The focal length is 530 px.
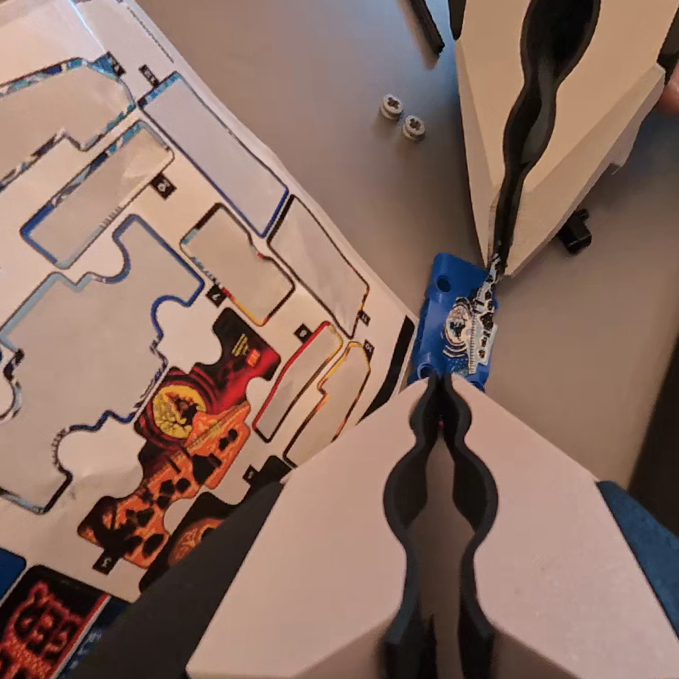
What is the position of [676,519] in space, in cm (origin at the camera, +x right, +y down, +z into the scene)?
(10.9, 5.9, 14.8)

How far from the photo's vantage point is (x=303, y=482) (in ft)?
0.31

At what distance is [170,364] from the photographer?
0.375 ft

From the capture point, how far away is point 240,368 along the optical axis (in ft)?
0.41

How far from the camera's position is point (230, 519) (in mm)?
88

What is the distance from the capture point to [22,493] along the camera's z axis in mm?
90

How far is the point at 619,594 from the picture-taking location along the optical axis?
6.3 centimetres

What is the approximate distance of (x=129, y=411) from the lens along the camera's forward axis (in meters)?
0.11

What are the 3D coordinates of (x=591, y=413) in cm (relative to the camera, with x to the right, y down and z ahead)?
(9.1, 2.8, 17.6)

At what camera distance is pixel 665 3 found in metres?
0.14

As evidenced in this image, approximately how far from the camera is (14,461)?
9.1cm
